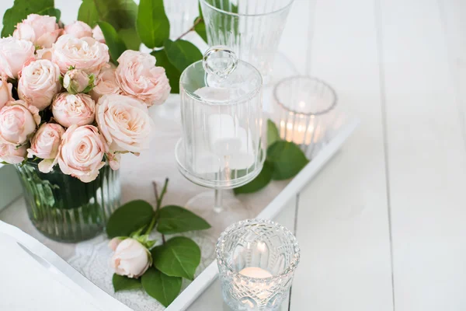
Question: The cut glass votive holder at <306, 112> — depth? Use a full sentence.
Answer: The distance from the camera to the cut glass votive holder at <306, 112> is 112 cm.

Question: Determine whether the leaf sprig on tray at <156, 256> is wider than 5 cm.
Answer: yes

Question: The cut glass votive holder at <306, 112> width? Use a full sentence.
Answer: The real width of the cut glass votive holder at <306, 112> is roughly 8 cm.

Question: How long do you think the tealight candle at <255, 272> is? Use a full sentence.
Answer: Measured end to end, the tealight candle at <255, 272> is approximately 3 cm.

Question: Tell me the actual length of the clear glass vase at <69, 202>. Use a full sentence.
Answer: The span of the clear glass vase at <69, 202> along its longest direction is 10 cm.

Question: Compute the depth of the glass dome cover at <220, 78> in camera coordinates. Use a full sentence.
Answer: Seen from the camera, the glass dome cover at <220, 78> lies at a depth of 89 cm.

